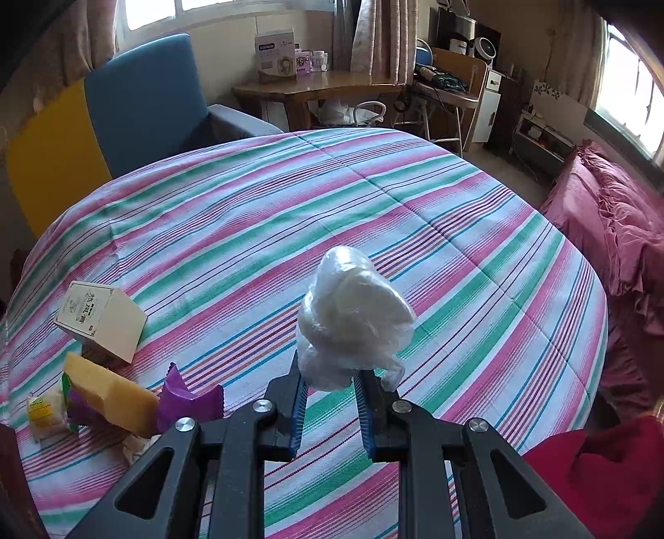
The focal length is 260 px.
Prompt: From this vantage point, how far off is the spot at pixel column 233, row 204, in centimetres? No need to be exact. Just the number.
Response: 28

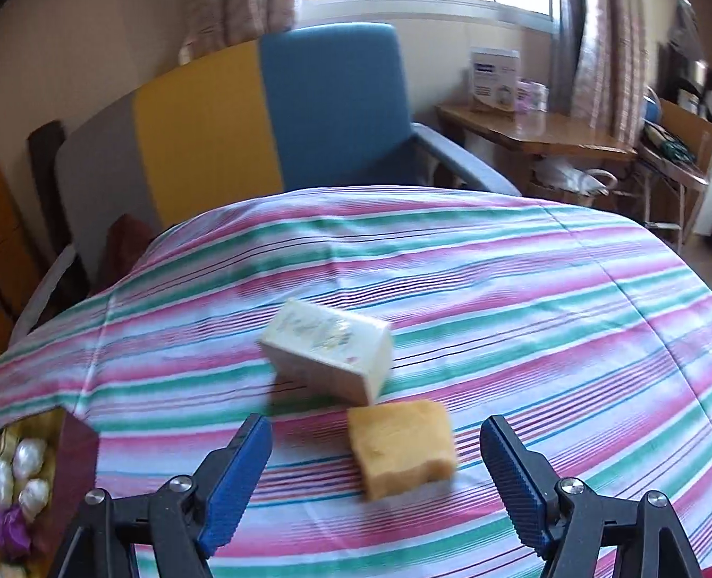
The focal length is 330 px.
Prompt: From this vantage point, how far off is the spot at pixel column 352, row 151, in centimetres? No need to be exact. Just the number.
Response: 82

